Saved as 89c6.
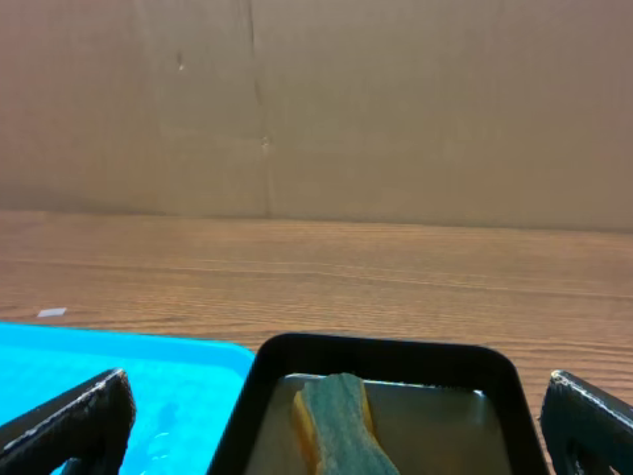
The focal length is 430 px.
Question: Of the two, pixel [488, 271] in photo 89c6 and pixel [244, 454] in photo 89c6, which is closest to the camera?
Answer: pixel [244, 454] in photo 89c6

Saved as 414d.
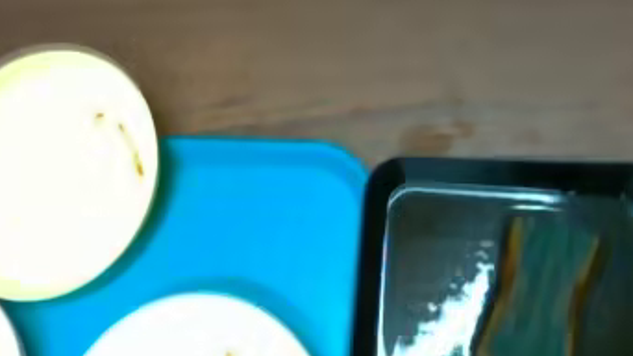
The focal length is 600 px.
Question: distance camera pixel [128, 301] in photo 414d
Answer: 0.438 meters

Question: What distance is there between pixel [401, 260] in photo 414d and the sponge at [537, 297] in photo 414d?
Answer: 0.090 meters

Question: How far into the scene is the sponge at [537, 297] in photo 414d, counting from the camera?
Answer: 0.357 meters

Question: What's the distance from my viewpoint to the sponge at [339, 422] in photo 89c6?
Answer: 0.272 meters

